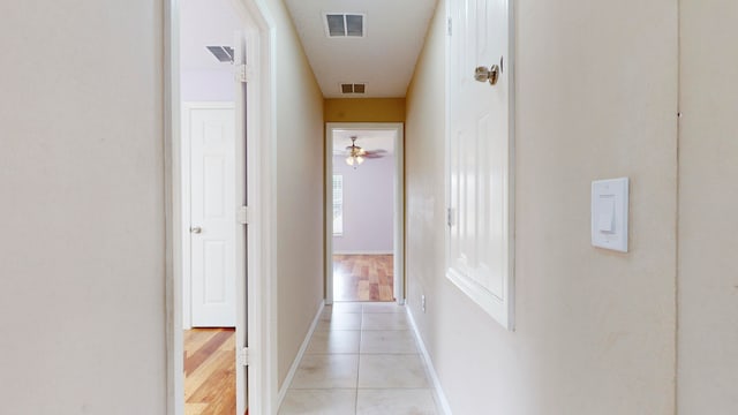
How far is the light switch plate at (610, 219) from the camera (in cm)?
68.2
